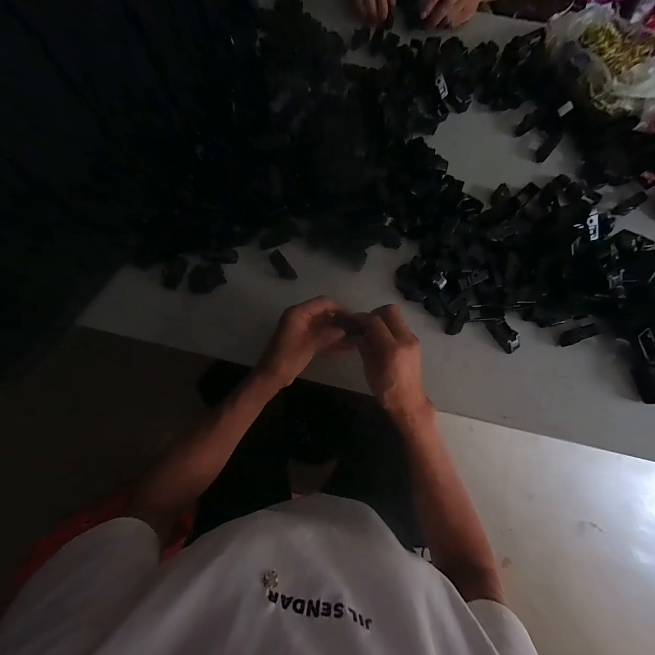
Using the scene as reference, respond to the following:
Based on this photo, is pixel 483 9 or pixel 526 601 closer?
pixel 483 9

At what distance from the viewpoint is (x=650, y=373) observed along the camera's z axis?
1.268ft

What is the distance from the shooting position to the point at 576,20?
456mm

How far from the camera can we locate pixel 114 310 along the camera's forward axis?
0.402m

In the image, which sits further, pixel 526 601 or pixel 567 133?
pixel 526 601

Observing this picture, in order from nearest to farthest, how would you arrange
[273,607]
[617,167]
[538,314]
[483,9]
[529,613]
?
1. [273,607]
2. [538,314]
3. [617,167]
4. [483,9]
5. [529,613]

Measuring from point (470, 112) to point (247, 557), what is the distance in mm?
705

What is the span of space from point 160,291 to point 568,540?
1235 millimetres

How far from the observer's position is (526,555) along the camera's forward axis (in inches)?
32.91

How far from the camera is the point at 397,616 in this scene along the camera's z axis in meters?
0.212

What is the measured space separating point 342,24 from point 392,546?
822 mm

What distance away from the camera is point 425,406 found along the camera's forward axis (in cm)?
33.5

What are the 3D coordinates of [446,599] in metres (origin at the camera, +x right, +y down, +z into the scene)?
(0.100, 0.229, 0.243)

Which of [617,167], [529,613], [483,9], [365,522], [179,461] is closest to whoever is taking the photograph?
[365,522]

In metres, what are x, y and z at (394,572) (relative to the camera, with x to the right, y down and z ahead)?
(0.057, 0.207, 0.244)

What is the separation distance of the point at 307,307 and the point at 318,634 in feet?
0.907

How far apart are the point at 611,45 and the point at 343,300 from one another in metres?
0.613

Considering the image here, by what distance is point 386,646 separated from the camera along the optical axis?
0.193 m

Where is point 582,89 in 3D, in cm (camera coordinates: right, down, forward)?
(42.2, -39.5, 47.8)

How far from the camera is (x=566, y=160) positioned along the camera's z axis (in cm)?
48.1

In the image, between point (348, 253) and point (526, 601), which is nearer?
point (348, 253)

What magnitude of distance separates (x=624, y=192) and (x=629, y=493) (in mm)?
870

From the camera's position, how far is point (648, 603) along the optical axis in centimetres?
78.6
